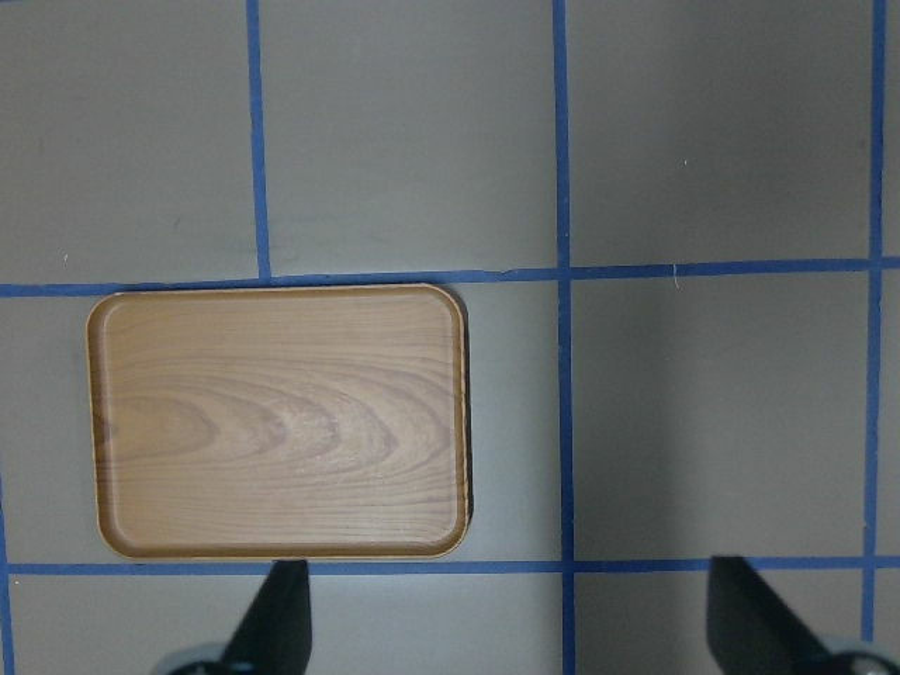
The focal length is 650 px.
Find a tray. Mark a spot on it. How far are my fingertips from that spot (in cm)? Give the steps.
Where the fingertips would meet: at (504, 573), depth ≈ 16.0 cm
Tray: at (276, 422), depth ≈ 53.8 cm
Forward = object depth − fingertip depth = 53.8 − 16.0 = 37.8 cm
Right of the fingertips ≈ -16.0 cm
Down from the fingertips ≈ 1.3 cm
Straight-line distance = √(forward² + right² + down²) = √(37.8² + (-16.0)² + 1.3²) = 41.1 cm
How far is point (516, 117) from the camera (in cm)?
51.4
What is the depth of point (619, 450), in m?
0.527
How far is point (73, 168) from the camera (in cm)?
53.3
